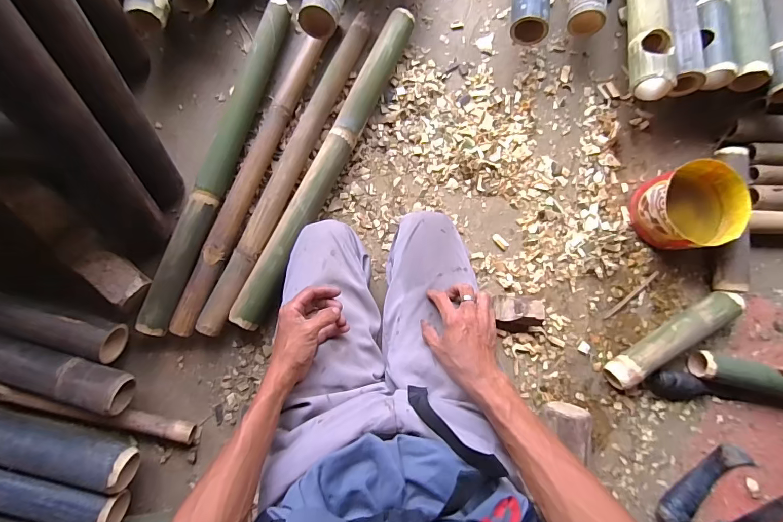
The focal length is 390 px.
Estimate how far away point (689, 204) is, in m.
0.670
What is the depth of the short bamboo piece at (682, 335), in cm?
70.0
